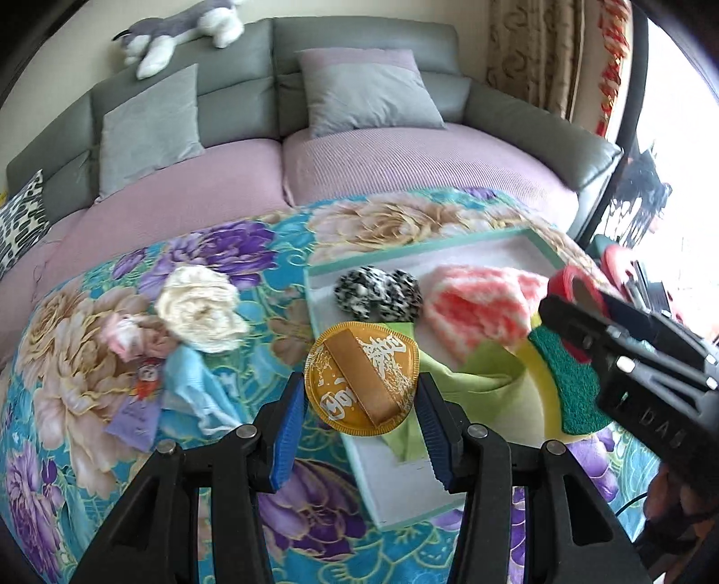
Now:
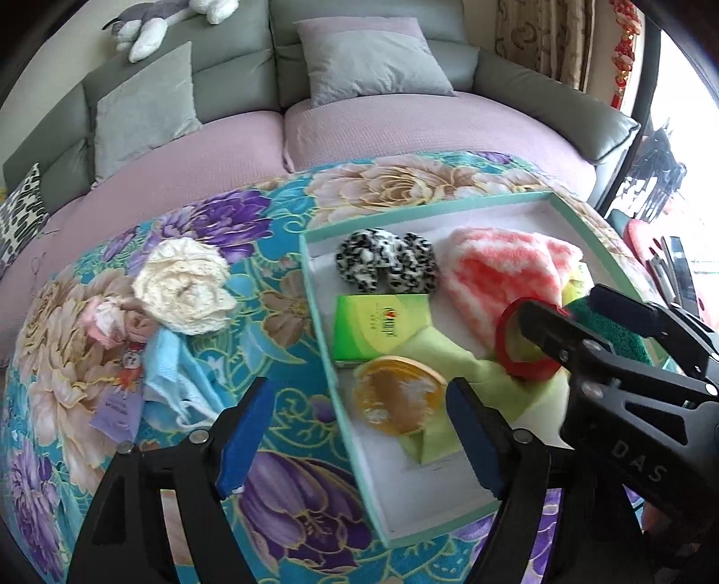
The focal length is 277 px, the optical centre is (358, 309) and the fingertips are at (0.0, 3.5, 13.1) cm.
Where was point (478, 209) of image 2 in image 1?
[460, 246]
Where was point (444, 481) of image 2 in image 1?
[426, 478]
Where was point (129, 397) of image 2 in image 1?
[147, 406]
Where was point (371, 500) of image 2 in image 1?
[366, 494]
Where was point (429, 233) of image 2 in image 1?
[416, 268]
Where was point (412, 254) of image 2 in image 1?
[400, 288]
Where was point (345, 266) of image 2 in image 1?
[343, 298]
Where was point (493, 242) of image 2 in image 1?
[468, 279]
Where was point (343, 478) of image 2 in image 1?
[341, 476]
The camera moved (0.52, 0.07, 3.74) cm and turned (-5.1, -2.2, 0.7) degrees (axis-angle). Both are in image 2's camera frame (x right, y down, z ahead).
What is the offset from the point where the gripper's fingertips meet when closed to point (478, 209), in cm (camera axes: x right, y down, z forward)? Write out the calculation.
Match in image 1: (460, 246)
Lens distortion: too large to triangulate
Estimated depth: about 24.5 cm
Right of the camera: about 12.0 cm
Down from the camera: about -10.0 cm
Offset = (right, down, depth) - fingertips = (12.0, -10.0, 24.5) - (0.0, 3.5, 13.1) = (12.0, -13.5, 11.4) cm
Between the fingers? no
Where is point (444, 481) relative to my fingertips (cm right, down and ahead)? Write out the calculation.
Match in image 1: (426, 478)
Lens distortion: large, but it has little effect on this depth
With the camera's turn undone = (426, 478) rotated by (5.1, 2.2, -0.7) degrees = (436, 446)
Disparity in y = 446 - 481 = -35 px
Pixels from centre = 446 - 309 = 137 px
Depth = (focal length * move down - pixels from centre * move ahead) / disparity = (277 * 0.07 - 137 * 3.74) / (-35) = (19.39 - 512.38) / (-35) = -492.99 / (-35) = 14.1 cm
Right of the camera: about 5.3 cm
Down from the camera: about 10.7 cm
Offset = (right, down, depth) - fingertips = (5.3, 10.7, 14.1) - (0.0, 3.5, 13.1) = (5.3, 7.2, 1.0) cm
Between the fingers? no
